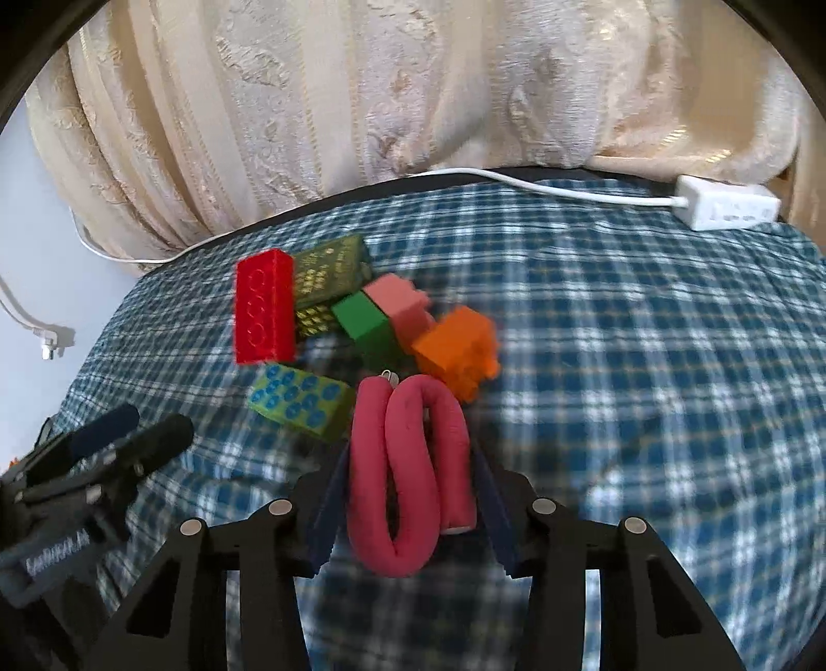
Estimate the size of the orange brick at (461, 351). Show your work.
True size ~ 3.4 cm
Edge pixels: (436, 377), (491, 320)
Apparent size = sqrt((491 - 436)**2 + (377 - 320)**2) = 79 px
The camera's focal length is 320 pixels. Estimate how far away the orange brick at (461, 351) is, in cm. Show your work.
Distance = focal length * true size / apparent size = 320 * 3.4 / 79 = 13.8 cm
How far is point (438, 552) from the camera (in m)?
0.108
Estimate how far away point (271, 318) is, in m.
0.160
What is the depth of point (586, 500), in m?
0.104
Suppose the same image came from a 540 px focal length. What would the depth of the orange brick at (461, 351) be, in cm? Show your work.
Distance = focal length * true size / apparent size = 540 * 3.4 / 79 = 23.2 cm
